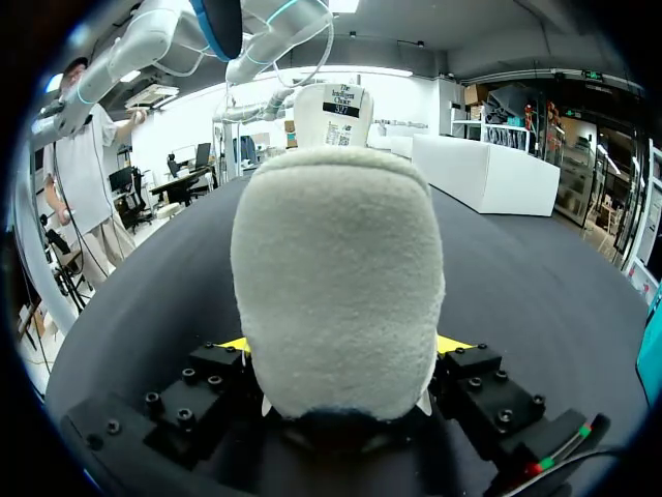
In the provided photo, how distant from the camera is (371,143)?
238.2 centimetres

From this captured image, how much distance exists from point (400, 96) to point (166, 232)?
4.849 meters

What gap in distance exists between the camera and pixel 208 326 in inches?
5.69

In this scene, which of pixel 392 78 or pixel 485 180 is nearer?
pixel 485 180

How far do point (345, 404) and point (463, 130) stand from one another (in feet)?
17.461

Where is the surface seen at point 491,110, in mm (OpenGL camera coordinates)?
(2419, 2408, -2401)

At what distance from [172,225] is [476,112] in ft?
16.253

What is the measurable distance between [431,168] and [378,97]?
14.003ft

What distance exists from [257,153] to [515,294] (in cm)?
405.1

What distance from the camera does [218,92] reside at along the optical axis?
121.92 inches

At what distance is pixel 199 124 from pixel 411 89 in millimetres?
4684

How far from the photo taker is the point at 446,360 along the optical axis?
7.3 cm

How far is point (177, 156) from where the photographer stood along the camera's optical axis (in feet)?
11.488

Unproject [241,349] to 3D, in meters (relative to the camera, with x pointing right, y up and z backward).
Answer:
(-0.045, -0.041, -0.080)

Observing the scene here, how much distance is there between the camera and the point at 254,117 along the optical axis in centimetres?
139.1

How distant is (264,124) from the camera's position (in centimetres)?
357.0

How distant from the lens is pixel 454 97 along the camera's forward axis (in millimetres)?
3497

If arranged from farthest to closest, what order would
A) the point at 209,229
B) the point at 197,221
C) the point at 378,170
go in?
the point at 197,221 → the point at 209,229 → the point at 378,170

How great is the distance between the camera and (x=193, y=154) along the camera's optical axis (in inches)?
144.14

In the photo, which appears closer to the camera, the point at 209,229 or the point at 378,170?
the point at 378,170

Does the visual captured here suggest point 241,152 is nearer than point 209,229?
No

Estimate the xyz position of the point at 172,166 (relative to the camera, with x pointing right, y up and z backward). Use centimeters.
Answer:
(-345.9, 175.9, -300.1)

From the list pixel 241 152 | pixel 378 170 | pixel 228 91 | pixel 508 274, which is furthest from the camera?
pixel 241 152
